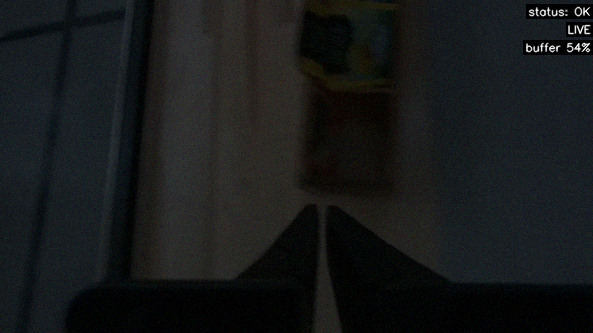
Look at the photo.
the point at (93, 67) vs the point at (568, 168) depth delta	138.1 cm
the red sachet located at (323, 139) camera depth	27.8 cm
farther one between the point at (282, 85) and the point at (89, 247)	the point at (89, 247)
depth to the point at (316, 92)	25.2 cm
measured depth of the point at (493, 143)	25.6 cm
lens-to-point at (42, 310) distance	139.8 cm
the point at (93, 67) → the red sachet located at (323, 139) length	183.9 cm
